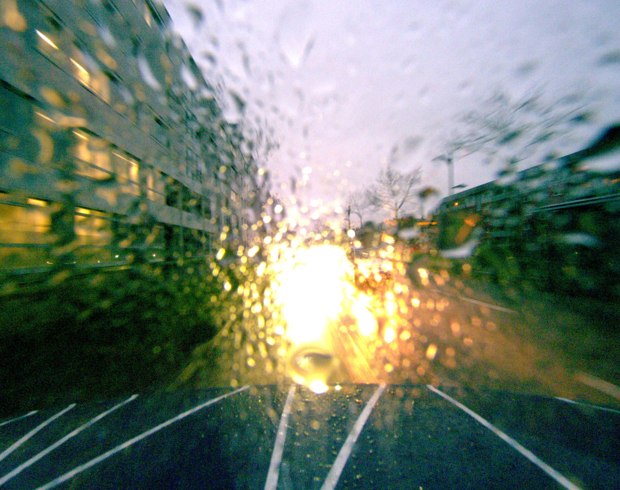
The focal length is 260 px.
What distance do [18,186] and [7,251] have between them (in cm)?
223

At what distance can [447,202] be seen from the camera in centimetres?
7984

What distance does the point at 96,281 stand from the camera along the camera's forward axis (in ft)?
32.8

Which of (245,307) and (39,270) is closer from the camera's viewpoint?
(245,307)

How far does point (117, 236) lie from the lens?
1560 centimetres

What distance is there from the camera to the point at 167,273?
13.0 m

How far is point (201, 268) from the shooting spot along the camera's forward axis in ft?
53.1

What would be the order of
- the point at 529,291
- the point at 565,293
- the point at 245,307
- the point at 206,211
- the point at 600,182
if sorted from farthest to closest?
1. the point at 600,182
2. the point at 206,211
3. the point at 529,291
4. the point at 245,307
5. the point at 565,293

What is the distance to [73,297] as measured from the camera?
6863mm

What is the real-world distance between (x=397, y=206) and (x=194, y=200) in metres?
21.7

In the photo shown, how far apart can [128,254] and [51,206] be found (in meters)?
4.86

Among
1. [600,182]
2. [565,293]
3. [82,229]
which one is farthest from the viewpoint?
[600,182]

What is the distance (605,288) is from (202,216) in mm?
27642

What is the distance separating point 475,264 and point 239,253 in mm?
35141

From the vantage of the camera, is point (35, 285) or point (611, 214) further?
point (35, 285)

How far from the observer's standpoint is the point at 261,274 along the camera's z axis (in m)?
15.2

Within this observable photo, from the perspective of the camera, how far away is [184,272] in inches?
552

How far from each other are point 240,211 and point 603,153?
53.0 metres

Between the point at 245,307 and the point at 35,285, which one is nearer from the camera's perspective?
the point at 245,307

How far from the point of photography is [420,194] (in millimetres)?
23587

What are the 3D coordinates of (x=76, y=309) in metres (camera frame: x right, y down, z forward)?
(-5.32, 1.47, 5.66)

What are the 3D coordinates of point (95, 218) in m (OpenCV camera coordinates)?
(-10.30, -1.28, 12.09)

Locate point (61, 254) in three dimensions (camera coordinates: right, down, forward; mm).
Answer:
(-10020, 370, 10036)
